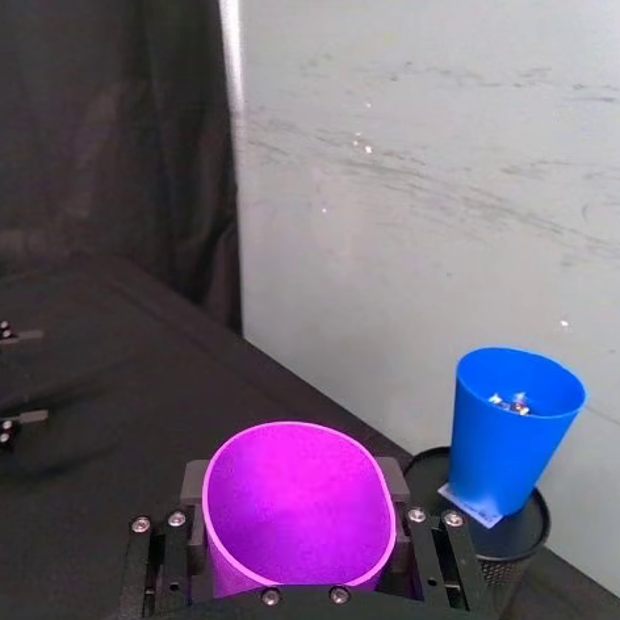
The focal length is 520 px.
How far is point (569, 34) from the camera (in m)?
0.492
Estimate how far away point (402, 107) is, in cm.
66.8
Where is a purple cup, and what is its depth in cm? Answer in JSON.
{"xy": [297, 503], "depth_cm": 16.7}
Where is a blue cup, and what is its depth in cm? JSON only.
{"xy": [501, 447], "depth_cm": 25.5}
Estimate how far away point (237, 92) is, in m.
0.935
